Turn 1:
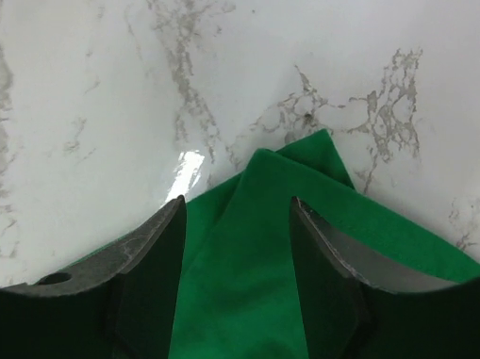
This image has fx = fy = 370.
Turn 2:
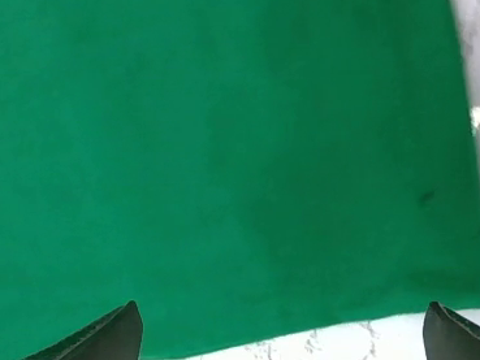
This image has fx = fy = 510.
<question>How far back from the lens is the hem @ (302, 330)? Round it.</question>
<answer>Approx. 8 inches</answer>
